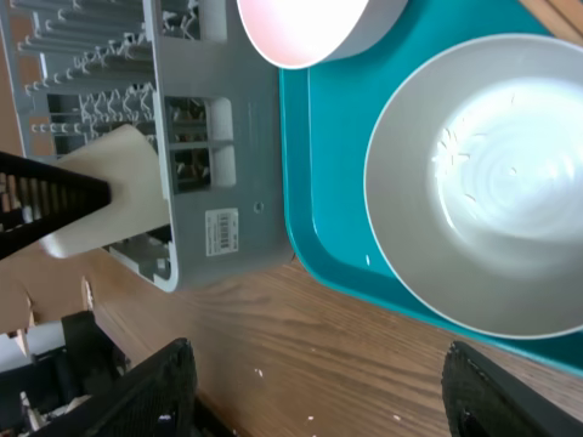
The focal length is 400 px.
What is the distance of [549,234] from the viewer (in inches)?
6.99

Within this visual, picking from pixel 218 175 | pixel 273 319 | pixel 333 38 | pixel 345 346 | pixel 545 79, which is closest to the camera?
pixel 545 79

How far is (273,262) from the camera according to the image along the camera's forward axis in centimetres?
32.4

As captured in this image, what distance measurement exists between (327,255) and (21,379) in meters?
2.934

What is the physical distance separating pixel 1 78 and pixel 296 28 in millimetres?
730

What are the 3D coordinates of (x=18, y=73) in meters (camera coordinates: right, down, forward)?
(-0.387, -0.207, 0.582)

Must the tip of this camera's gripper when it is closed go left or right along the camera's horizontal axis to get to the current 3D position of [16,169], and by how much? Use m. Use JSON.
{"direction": "left", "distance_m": 0.157}

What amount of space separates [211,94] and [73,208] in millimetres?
112

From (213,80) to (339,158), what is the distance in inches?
3.87

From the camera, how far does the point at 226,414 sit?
48.3cm

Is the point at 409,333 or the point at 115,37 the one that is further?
the point at 115,37

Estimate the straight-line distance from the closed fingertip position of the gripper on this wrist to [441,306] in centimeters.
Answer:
11.2

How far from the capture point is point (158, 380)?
0.077m

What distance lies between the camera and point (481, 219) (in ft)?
0.658

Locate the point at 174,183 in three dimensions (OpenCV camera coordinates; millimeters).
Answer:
(-75, -22, 260)

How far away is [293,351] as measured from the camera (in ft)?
1.182

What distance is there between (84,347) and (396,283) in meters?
2.465

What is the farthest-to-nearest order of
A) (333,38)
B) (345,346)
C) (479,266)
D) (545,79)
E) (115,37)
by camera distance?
1. (115,37)
2. (345,346)
3. (333,38)
4. (479,266)
5. (545,79)

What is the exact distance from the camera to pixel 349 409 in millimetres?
316

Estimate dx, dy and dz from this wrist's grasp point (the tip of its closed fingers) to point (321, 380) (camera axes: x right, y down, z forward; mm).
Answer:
(20, 104, 242)

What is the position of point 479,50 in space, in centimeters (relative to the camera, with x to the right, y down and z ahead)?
(7.7, -6.9, 15.5)

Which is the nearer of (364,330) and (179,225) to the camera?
(179,225)

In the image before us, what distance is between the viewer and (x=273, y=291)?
367 millimetres

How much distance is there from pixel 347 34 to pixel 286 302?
0.236m

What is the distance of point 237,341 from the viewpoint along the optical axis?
433 mm

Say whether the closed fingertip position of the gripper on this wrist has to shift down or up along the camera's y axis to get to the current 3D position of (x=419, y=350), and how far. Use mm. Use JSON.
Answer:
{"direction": "down", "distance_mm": 52}
